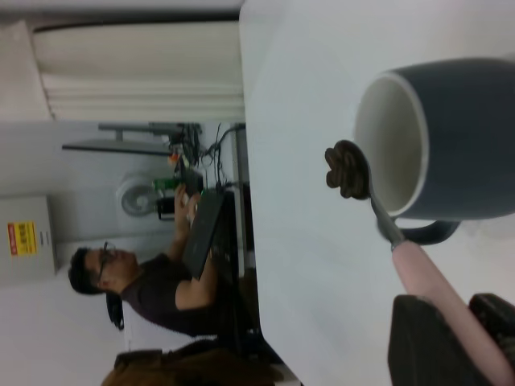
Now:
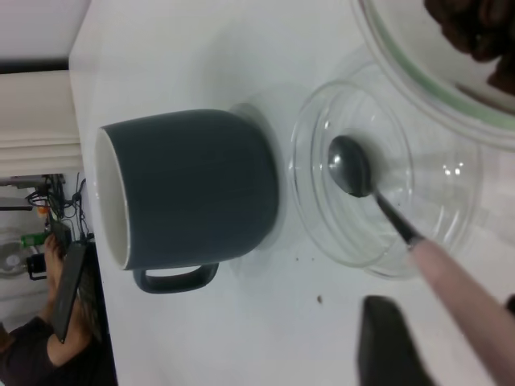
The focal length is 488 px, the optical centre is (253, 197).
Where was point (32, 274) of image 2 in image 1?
[161, 215]
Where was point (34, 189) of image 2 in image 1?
[167, 137]
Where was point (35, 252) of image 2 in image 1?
[161, 195]
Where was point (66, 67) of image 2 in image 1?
[236, 18]
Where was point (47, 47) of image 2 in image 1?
out of view
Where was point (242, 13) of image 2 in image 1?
out of view
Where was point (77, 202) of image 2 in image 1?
[216, 151]
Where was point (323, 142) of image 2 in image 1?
out of view
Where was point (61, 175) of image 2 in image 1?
[197, 125]
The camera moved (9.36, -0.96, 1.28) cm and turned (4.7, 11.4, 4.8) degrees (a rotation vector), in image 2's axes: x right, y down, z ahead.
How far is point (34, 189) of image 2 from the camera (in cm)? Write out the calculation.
Match in image 1: (167, 137)
Lens distortion: small
Corrected for the turn = (167, 137) rotated by (-4.7, -11.4, -4.8) degrees = (59, 187)
Shift in x = 59 − 34 = 25 px
Pixels from centre = 59 − 253 = -194 px
Depth = (focal length × move right − pixels from centre × move ahead) / shift = (488 × 9.36 − (-194) × 1.28) / 25 = (4567.68 − (-248.32)) / 25 = 4816 / 25 = 192.6 cm
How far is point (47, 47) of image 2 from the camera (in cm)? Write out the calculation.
Match in image 1: out of view, so can't triangulate
Depth by eye ≈ 75.7 cm
